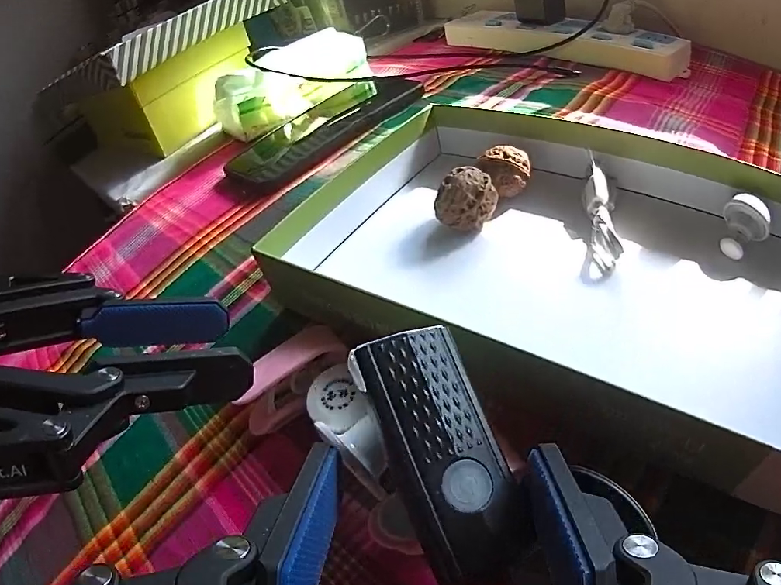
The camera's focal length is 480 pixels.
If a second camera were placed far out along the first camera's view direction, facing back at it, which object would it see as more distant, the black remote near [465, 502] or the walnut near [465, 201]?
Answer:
the black remote
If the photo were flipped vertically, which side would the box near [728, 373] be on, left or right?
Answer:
right
